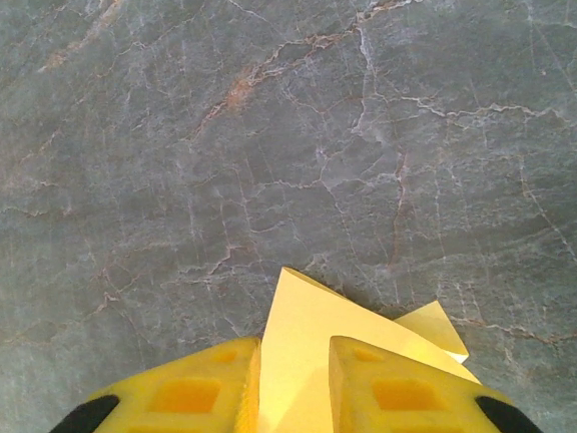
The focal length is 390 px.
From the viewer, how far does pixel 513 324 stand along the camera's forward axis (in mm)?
124

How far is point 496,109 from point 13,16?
1.118ft

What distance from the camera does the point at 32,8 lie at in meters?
0.276

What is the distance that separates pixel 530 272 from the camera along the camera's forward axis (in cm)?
12.0

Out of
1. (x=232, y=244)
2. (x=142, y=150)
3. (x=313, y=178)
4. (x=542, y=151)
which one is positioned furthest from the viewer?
(x=142, y=150)

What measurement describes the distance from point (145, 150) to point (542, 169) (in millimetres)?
186

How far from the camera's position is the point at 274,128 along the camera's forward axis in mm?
169

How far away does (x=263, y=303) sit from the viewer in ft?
0.581

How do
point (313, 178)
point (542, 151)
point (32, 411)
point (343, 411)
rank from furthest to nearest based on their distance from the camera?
point (32, 411)
point (313, 178)
point (542, 151)
point (343, 411)

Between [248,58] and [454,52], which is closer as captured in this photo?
[454,52]

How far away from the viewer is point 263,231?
17.5 centimetres

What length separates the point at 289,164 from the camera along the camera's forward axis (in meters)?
0.166

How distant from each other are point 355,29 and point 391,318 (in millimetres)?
110

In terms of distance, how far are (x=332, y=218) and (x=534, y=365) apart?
8.3 cm

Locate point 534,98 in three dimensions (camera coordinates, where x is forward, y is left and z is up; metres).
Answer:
(0.117, -0.075, 0.036)

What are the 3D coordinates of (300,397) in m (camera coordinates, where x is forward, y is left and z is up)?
(0.166, -0.005, -0.076)

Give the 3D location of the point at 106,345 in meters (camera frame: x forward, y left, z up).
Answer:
(0.244, 0.113, -0.080)

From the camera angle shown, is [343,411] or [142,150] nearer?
[343,411]

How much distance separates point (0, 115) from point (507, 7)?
0.354m

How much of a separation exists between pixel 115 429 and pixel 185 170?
15.5 centimetres

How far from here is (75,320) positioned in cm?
26.2

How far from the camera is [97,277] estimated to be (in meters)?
0.246

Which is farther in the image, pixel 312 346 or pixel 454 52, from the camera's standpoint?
pixel 312 346
